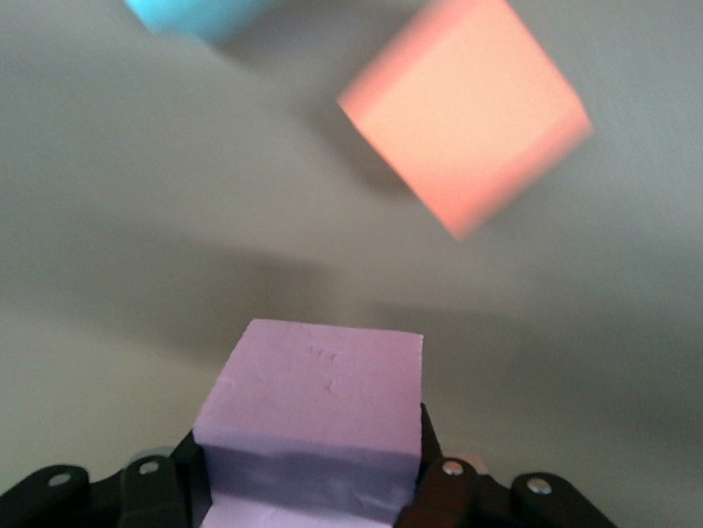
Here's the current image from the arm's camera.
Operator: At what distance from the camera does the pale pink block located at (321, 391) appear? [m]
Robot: 0.135 meters.
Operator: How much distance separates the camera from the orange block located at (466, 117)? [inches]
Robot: 6.1 inches.
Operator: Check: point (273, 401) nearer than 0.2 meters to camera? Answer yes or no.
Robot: Yes.
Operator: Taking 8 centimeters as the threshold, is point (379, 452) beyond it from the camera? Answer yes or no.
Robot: Yes.
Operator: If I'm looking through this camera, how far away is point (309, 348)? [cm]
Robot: 15.4 centimeters.
